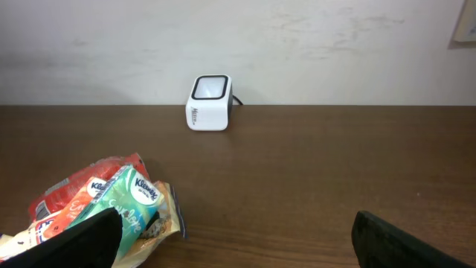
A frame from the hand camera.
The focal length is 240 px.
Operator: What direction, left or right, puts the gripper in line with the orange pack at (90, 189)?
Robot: left
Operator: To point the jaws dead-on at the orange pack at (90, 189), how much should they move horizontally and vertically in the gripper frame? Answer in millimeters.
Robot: 160 to the left and 94 down
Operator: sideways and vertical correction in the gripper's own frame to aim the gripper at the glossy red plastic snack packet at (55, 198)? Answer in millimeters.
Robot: 232 to the left and 132 down
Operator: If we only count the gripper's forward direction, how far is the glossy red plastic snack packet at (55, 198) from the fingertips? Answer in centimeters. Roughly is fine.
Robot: 17
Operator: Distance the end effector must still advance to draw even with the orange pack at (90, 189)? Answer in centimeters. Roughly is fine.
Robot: 14
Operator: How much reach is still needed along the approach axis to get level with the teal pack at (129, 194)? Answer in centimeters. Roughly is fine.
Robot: 12
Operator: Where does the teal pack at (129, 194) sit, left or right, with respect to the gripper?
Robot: left
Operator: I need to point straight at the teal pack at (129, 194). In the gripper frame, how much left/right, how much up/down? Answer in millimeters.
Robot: 104 to the left and 81 down
